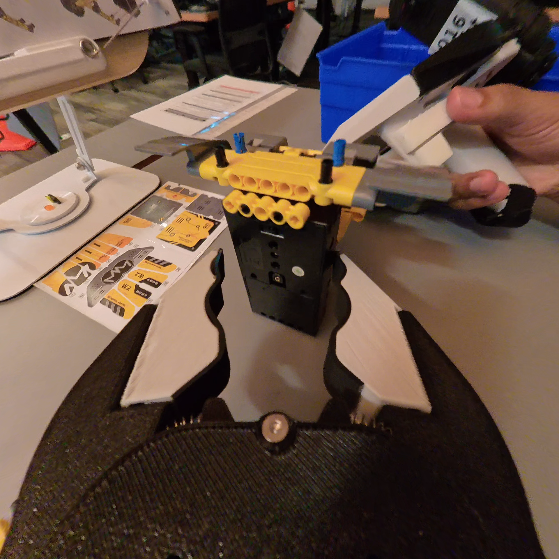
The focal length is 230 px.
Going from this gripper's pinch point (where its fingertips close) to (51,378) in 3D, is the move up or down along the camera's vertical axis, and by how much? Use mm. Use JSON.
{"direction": "down", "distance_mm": 89}

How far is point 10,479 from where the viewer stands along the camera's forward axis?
0.142 meters

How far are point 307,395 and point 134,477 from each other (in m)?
0.132

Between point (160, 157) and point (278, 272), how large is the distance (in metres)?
0.347

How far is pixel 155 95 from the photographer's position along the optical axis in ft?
8.916

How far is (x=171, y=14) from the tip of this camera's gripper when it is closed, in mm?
276

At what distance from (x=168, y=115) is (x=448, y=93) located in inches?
19.34

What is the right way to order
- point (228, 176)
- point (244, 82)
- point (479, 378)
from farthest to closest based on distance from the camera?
point (244, 82) → point (479, 378) → point (228, 176)

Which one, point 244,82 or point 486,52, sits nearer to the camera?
point 486,52

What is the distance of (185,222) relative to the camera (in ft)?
0.895

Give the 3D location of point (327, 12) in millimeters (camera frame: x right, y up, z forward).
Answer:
(569, 3166, 2786)

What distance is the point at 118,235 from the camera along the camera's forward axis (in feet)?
0.870

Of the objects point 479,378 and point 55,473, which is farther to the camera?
point 479,378

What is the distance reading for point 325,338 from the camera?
18.3 cm

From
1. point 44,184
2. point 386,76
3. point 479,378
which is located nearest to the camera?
point 479,378

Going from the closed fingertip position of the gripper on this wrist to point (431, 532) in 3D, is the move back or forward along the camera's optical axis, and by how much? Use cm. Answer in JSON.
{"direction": "back", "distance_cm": 11.4}

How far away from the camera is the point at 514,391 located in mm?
155

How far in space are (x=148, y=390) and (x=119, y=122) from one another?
316.6 cm

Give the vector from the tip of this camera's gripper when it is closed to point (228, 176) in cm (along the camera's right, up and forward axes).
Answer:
(-2.3, 3.2, -4.7)

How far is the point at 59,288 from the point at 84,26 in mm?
219

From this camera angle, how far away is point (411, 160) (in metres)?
0.151

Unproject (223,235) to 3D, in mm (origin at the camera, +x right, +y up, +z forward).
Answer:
(-62, 48, 256)

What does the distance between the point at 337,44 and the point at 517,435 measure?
438mm

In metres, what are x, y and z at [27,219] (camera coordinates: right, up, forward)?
(-0.289, 0.069, 0.270)

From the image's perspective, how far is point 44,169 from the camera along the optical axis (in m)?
0.362

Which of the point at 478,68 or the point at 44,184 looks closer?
the point at 478,68

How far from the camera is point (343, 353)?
0.074 metres
